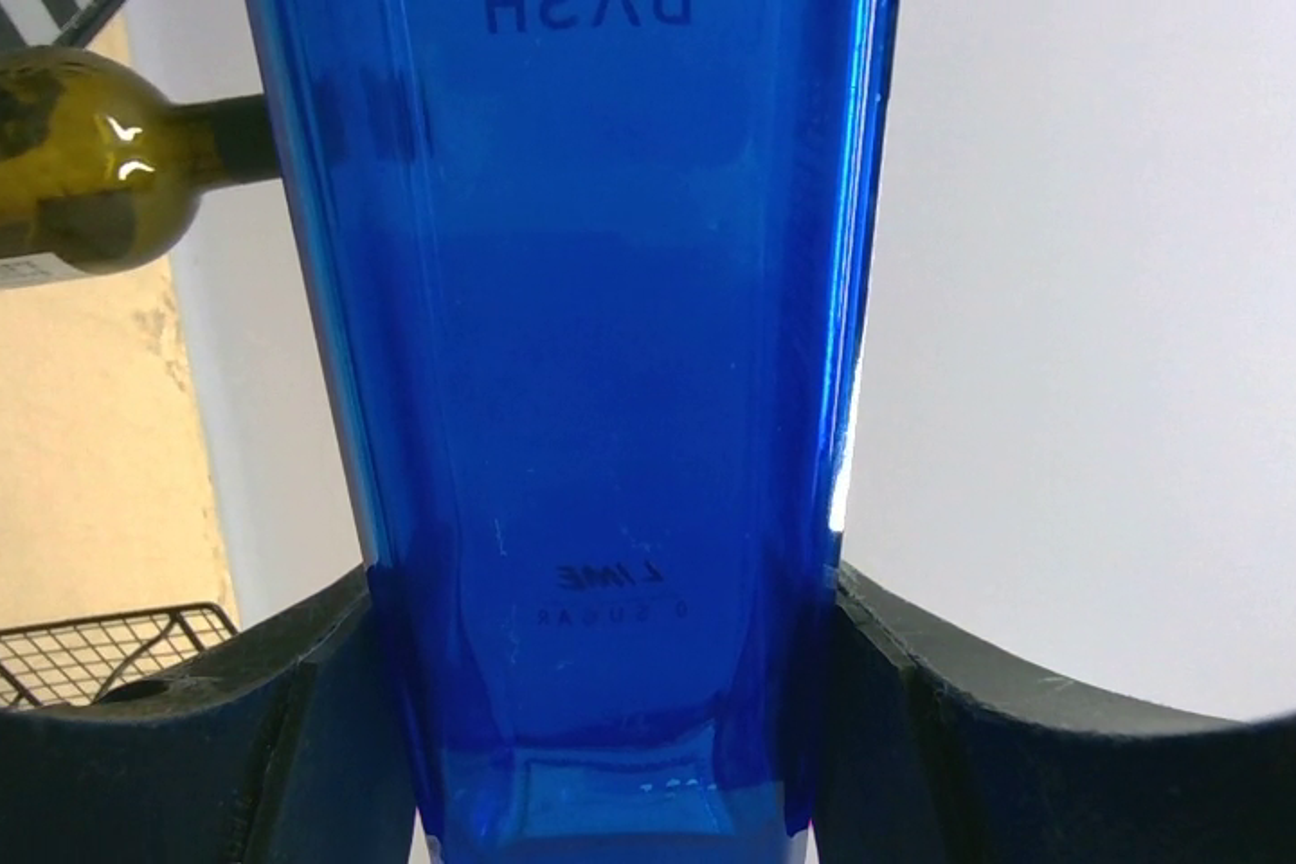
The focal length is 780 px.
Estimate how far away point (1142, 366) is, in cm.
59.2
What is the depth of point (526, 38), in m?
0.073
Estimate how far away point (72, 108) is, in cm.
24.2
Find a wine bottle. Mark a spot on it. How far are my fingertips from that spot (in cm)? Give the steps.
Where the fingertips would meet: at (607, 581), depth ≈ 14.8 cm
Wine bottle: at (27, 170), depth ≈ 24.0 cm
Ahead = object depth − fingertip depth = 24.0 − 14.8 = 9.2 cm
Right of the fingertips ≈ -18.1 cm
Down from the fingertips ≈ -11.1 cm
Distance = √(ahead² + right² + down²) = √(9.2² + (-18.1)² + (-11.1)²) = 23.1 cm
